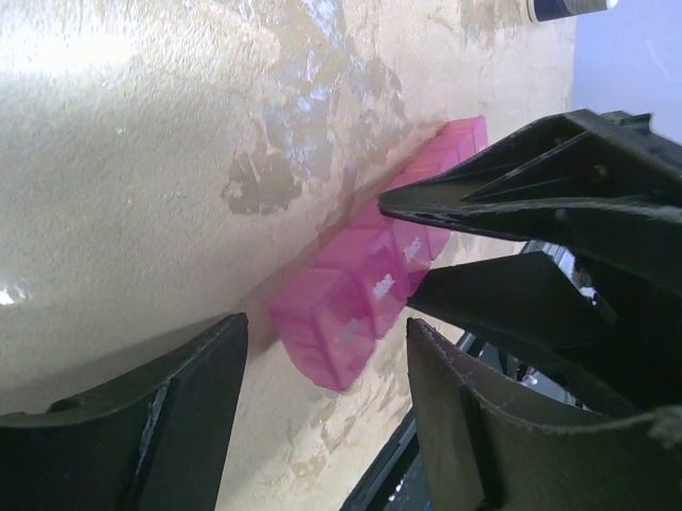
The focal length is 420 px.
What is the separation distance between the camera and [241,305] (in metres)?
0.15

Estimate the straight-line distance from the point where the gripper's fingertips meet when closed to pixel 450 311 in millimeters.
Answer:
60

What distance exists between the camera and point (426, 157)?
8.93 inches

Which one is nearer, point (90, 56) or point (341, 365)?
point (90, 56)

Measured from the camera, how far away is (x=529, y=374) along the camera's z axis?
19.97 inches

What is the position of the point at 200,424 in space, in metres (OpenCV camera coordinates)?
(-0.037, 0.041, 0.103)

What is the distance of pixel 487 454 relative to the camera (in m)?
0.06

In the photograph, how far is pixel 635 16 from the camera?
54.2 centimetres

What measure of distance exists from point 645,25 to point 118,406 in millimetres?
717

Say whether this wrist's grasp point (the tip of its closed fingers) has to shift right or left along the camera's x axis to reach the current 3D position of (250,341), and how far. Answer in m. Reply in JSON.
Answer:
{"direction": "left", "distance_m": 0.029}

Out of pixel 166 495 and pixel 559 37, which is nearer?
pixel 166 495

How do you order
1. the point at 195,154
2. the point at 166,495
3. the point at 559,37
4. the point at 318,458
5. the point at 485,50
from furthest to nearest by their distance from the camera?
the point at 559,37 → the point at 485,50 → the point at 318,458 → the point at 195,154 → the point at 166,495

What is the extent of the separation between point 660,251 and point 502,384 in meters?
0.06

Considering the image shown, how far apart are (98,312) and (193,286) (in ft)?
0.10

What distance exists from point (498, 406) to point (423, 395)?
0.134 ft

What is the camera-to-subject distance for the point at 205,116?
0.425 feet

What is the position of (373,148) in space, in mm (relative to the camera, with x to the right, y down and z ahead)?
(13, -55, 207)

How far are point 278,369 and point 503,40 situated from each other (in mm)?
316

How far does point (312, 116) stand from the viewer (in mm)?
169

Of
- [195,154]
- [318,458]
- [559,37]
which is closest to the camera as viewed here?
[195,154]

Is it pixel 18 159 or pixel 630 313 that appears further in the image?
pixel 630 313

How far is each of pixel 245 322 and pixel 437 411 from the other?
0.08 meters

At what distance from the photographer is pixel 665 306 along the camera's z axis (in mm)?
129

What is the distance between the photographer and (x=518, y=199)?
0.485 ft

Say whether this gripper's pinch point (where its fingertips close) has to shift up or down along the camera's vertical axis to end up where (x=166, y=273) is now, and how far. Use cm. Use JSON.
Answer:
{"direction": "up", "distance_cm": 2.0}

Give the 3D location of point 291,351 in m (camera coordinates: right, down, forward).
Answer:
(-0.021, 0.034, 0.152)

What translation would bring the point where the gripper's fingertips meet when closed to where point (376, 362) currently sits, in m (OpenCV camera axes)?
(0.025, 0.035, 0.090)
